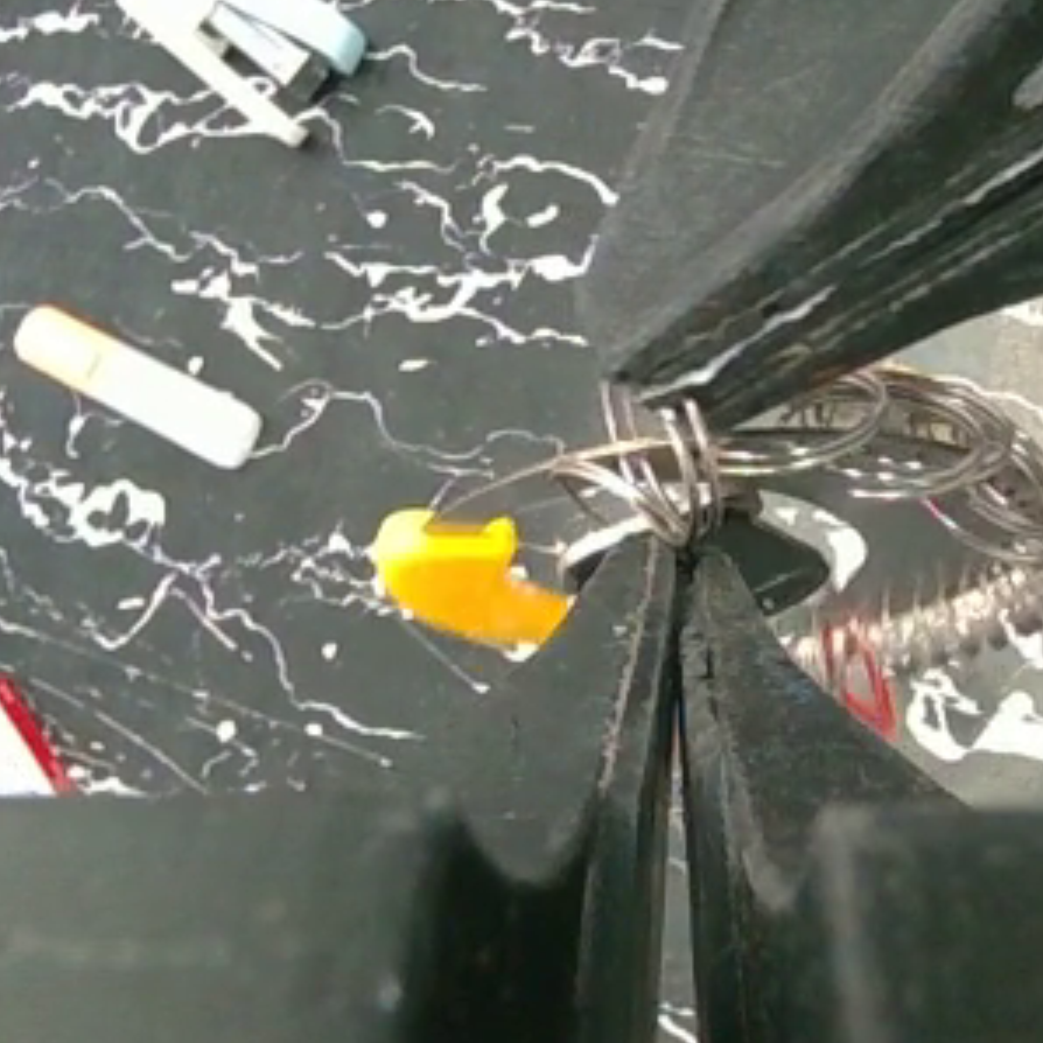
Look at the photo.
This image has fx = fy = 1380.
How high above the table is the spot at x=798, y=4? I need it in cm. Its height is 29.9 centimeters.
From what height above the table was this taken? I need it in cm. The camera is at 40.6 centimeters.
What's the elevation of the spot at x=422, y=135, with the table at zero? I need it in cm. Its height is 0.0 centimeters.
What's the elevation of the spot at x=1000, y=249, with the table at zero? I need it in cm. It's 29.0 centimeters up.
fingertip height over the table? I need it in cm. The tips are 26.6 centimeters up.
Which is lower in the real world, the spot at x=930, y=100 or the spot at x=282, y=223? The spot at x=282, y=223 is lower.
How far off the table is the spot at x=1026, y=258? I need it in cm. It's 28.8 centimeters up.
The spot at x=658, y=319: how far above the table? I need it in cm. Its height is 30.1 centimeters.
